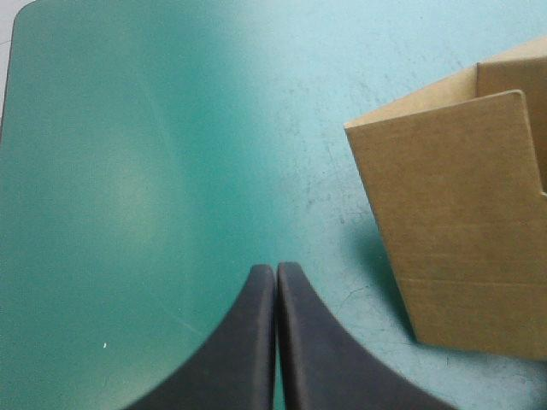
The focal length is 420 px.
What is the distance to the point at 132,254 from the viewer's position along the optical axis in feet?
1.168

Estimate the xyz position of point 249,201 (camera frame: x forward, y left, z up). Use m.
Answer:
(0.373, 0.018, -0.015)

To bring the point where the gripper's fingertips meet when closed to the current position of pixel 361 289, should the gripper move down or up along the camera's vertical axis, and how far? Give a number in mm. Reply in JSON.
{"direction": "down", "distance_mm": 52}

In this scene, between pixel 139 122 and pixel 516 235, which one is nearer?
pixel 516 235

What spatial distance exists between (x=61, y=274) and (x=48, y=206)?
0.241 feet

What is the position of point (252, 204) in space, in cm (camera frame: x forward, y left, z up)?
(37.2, 1.5, -1.8)

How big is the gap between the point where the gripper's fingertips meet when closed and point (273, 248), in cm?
23.4

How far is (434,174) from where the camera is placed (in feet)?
0.687

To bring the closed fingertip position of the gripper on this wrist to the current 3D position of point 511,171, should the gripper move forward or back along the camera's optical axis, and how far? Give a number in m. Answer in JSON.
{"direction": "forward", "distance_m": 0.067}

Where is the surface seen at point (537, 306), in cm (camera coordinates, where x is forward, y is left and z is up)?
(21.6, -13.5, -6.2)

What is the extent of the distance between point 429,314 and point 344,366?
0.224 m

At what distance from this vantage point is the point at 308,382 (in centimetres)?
6.5

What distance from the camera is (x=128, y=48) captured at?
1.557ft

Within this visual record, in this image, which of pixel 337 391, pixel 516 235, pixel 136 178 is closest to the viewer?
pixel 337 391

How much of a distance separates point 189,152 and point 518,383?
12.39 inches

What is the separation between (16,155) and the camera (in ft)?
1.433

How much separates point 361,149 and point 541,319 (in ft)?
0.413

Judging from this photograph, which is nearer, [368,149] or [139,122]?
[368,149]

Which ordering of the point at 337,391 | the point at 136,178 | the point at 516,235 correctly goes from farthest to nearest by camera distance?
the point at 136,178, the point at 516,235, the point at 337,391

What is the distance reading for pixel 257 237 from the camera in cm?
35.7

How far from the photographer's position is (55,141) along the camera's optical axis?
433 mm

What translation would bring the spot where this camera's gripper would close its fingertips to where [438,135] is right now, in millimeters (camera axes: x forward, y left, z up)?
(77, -76, 54)

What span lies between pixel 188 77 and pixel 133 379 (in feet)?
0.943

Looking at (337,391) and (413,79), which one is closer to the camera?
(337,391)

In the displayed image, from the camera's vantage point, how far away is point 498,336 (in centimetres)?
24.3

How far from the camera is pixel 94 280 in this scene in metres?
0.353

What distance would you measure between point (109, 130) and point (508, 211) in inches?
14.12
